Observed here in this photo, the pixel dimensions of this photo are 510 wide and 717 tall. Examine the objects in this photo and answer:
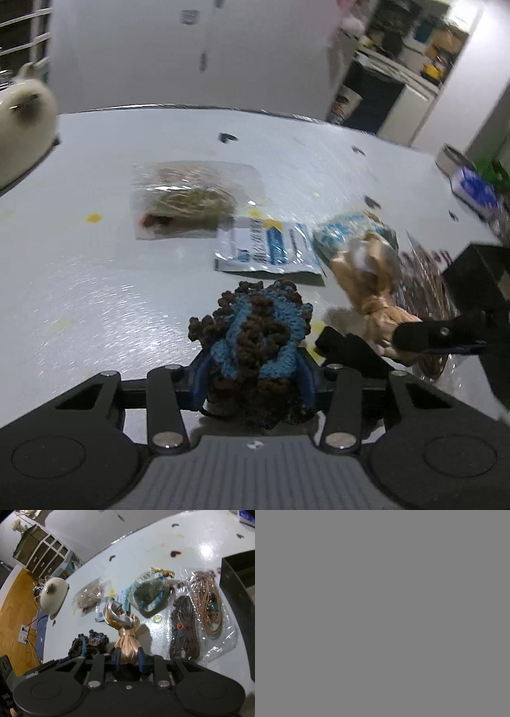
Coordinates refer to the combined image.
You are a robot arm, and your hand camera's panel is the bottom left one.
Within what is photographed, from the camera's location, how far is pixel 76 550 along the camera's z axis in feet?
3.01

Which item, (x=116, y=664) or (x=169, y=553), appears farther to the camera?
(x=169, y=553)

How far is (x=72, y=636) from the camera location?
331mm

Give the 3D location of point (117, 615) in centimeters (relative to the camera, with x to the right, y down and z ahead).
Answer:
(-1.6, -0.7, 15.2)

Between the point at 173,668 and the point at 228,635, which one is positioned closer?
the point at 173,668

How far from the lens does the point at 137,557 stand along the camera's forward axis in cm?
31.0

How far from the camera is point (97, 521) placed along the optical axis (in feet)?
2.35

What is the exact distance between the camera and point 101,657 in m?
0.09

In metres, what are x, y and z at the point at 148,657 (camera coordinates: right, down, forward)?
(0.015, 0.031, 0.097)

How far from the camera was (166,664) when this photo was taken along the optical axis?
0.266ft

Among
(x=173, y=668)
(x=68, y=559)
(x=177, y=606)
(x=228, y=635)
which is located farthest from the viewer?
(x=68, y=559)

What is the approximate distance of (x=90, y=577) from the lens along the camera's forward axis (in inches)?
15.81

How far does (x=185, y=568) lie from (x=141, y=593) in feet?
0.39

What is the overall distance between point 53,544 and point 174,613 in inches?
41.76

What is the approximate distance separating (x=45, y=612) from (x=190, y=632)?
545 millimetres

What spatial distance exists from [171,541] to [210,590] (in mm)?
206

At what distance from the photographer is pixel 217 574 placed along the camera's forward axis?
176 mm
